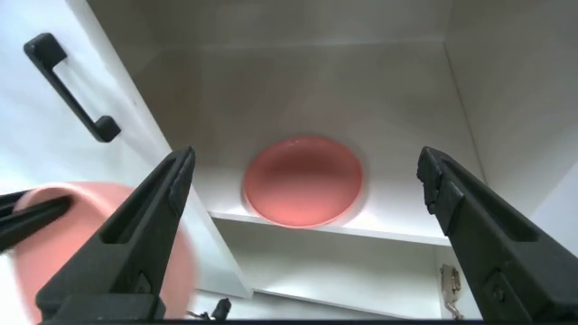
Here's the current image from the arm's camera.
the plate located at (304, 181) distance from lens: 16.7 inches
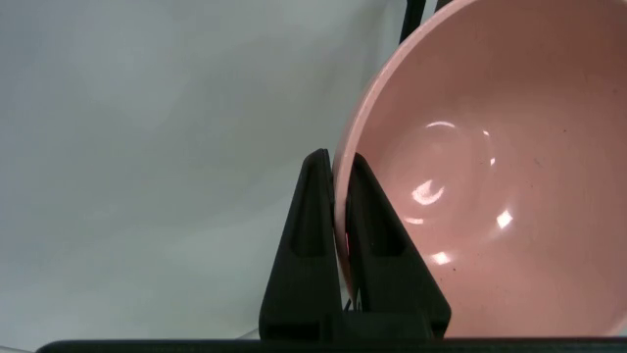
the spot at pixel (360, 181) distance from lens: 4.2 inches
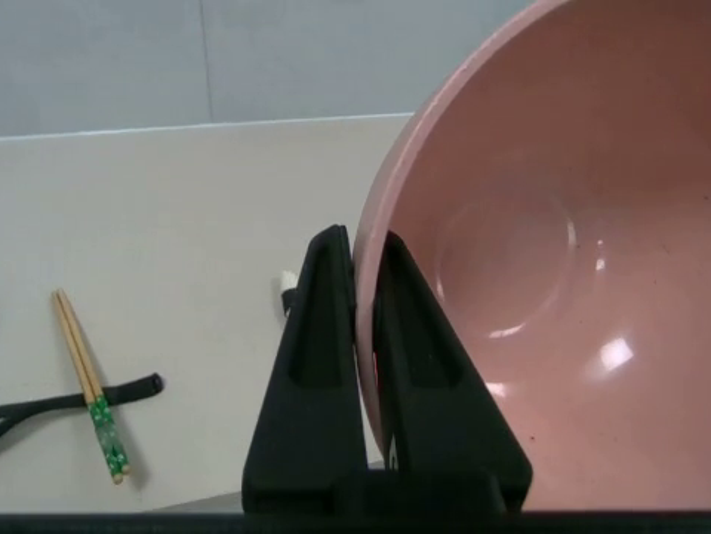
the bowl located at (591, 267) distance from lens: 7.0 inches
